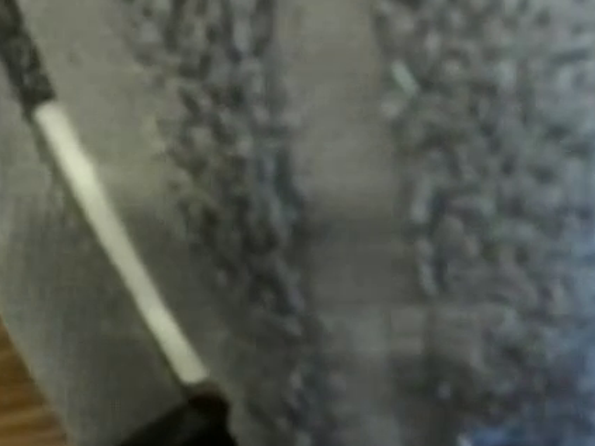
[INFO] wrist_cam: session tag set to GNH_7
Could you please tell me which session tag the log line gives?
GNH_7
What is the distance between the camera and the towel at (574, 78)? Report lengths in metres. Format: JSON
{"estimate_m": 0.122}
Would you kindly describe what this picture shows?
It is a blurry close-up of a slender stick-like object with dark ends beside a banded, textured material.
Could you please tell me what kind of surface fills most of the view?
Most of the view is filled by a soft-looking material with alternating smooth and rough, textured bands.
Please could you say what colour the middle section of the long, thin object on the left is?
White or cream
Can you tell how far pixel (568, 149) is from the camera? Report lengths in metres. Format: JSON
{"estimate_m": 0.125}
